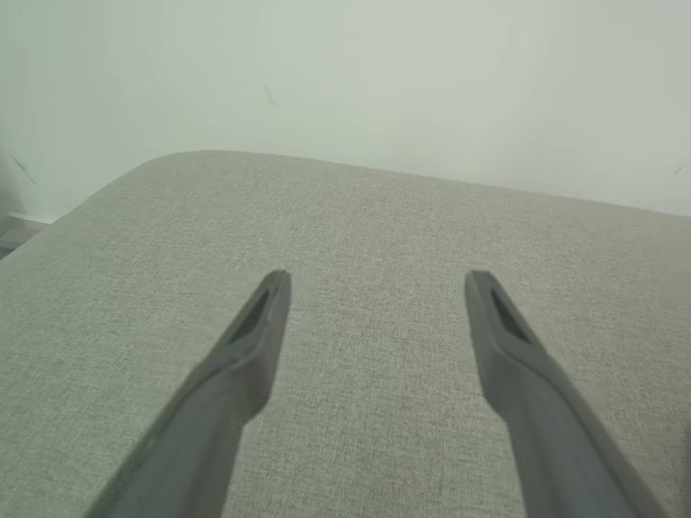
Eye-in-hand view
The point at [686, 49] and the point at [620, 111]: distance in cm?
Answer: 9.5
Tell me the distance between the camera and the point at [44, 261]. Answer in cm.
Answer: 31.4
Using depth, how far is the point at [346, 180] from the point at [44, 261] in cm?
Answer: 24.4
If I'm looking through this camera, how far away is the point at [620, 111] in cm?
Answer: 51.7
